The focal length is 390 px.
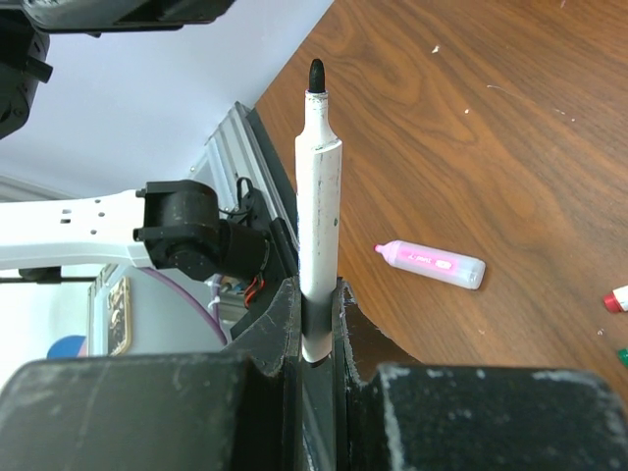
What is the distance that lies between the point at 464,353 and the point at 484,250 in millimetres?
79

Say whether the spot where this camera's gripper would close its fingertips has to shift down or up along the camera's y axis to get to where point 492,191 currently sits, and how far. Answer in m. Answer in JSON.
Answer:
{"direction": "up", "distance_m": 0.057}

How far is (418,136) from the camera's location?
1.200ft

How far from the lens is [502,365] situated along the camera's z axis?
0.265m

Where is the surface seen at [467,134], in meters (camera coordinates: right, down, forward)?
(0.125, -0.092, 0.331)

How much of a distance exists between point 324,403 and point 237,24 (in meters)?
0.508

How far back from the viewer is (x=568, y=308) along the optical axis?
0.808 ft

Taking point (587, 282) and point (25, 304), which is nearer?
point (587, 282)

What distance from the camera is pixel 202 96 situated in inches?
23.67

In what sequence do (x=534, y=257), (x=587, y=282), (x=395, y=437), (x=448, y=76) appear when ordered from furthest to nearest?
(x=448, y=76), (x=534, y=257), (x=587, y=282), (x=395, y=437)

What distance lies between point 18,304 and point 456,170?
8.704ft

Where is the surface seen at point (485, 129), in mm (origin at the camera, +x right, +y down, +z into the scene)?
(136, -94, 320)

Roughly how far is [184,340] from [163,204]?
0.263 meters

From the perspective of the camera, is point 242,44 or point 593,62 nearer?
point 593,62

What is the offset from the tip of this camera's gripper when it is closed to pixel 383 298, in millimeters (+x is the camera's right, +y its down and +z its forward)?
(56, 33, 196)

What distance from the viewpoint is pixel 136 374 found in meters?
0.034

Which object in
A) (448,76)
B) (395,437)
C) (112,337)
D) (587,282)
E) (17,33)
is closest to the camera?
(395,437)

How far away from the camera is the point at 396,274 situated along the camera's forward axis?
34.3cm

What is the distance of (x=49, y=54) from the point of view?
1.604 ft

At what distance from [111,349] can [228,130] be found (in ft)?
1.438

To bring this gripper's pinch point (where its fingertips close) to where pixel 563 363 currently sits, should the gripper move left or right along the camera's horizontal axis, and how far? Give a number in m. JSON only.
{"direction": "right", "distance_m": 0.154}

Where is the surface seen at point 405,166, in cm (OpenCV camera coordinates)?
(8.0, -7.1, 36.7)

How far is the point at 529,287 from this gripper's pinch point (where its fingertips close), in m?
0.187

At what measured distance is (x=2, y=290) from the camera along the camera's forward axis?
7.107ft

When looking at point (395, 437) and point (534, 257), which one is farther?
point (534, 257)

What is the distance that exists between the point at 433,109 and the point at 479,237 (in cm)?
13.8

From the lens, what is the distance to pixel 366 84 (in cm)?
43.6
